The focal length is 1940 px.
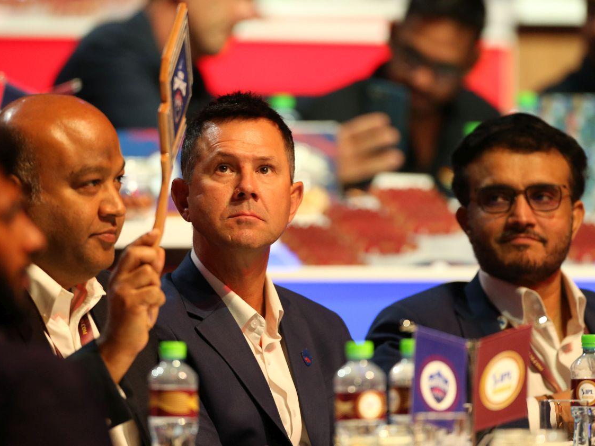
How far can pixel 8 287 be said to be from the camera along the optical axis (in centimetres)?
251

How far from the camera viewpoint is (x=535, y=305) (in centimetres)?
553

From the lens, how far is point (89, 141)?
4.18 meters

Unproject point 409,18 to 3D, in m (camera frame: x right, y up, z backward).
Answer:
(0.71, 1.30, -12.37)

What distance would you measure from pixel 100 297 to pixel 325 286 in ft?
10.00

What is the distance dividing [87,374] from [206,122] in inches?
75.1

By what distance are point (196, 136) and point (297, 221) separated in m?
3.71

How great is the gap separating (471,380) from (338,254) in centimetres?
407

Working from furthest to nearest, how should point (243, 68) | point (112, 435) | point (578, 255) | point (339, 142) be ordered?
point (243, 68) → point (339, 142) → point (578, 255) → point (112, 435)

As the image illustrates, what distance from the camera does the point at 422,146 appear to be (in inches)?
488

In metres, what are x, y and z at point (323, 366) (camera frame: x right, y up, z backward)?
(0.07, -0.36, -4.88)

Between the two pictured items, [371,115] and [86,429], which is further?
[371,115]

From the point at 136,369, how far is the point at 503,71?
1035 centimetres

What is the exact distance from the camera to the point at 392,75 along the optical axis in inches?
500

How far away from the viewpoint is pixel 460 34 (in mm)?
12497

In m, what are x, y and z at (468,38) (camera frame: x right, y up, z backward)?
(1.12, 1.21, -12.66)

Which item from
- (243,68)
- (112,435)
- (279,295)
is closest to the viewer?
(112,435)

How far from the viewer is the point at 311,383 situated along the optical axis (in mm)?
4672

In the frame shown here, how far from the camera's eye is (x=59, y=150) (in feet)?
13.5

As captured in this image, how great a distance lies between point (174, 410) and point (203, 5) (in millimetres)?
8990

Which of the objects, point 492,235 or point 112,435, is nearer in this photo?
point 112,435

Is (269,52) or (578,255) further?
(269,52)

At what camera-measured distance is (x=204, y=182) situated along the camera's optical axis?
4.71m
